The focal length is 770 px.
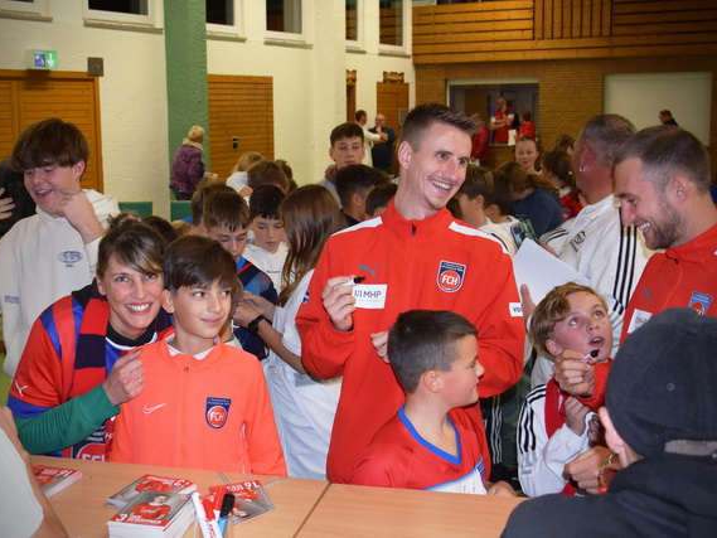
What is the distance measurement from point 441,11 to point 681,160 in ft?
57.4

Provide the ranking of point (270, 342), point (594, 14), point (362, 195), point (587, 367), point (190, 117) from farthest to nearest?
point (594, 14) → point (190, 117) → point (362, 195) → point (270, 342) → point (587, 367)

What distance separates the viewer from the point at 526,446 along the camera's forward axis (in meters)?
3.11

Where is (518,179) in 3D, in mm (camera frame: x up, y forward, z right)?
(785, 6809, 1405)

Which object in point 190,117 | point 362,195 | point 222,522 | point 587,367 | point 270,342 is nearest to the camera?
point 222,522

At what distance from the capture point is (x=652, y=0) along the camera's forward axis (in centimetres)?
1697

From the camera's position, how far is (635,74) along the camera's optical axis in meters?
17.4

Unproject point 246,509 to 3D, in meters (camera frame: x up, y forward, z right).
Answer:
(-0.72, 2.31, -0.33)

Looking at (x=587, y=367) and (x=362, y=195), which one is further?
(x=362, y=195)

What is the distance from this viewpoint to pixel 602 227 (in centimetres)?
393

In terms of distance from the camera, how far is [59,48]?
34.8 ft

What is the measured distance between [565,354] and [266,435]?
44.7 inches

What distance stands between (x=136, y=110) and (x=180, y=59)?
1067 mm

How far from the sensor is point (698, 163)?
108 inches

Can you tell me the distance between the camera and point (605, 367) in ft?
9.21

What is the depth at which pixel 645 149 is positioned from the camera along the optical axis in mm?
2805

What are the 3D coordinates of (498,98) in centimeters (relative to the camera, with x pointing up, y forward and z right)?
(450, 2051, 370)

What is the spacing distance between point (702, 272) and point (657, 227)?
0.22m

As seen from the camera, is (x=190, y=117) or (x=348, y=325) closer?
(x=348, y=325)

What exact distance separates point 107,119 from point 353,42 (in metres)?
7.79

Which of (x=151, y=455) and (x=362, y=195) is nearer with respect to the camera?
(x=151, y=455)

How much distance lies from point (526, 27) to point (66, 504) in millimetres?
17829

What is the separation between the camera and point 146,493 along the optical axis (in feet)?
7.74
